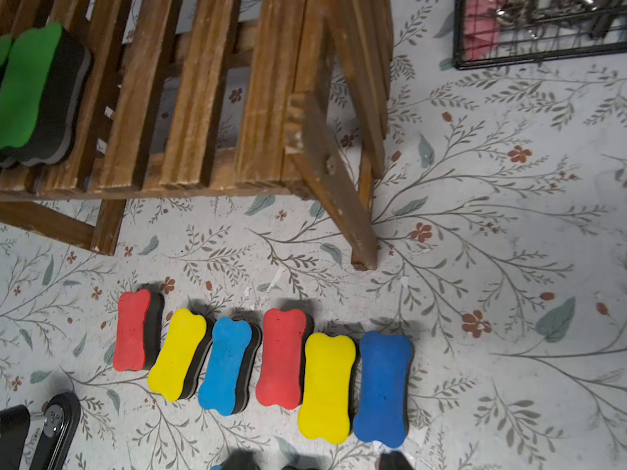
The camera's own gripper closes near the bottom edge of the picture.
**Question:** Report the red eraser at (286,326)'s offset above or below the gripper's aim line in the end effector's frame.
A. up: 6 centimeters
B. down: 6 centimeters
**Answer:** B. down: 6 centimeters

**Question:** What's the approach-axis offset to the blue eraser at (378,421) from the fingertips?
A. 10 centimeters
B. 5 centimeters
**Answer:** A. 10 centimeters

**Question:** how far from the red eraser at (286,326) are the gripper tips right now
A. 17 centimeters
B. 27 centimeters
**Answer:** A. 17 centimeters

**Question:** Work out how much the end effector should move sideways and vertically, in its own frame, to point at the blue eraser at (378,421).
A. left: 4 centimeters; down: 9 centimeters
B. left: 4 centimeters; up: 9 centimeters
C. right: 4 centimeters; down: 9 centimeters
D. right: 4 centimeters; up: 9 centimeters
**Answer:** C. right: 4 centimeters; down: 9 centimeters

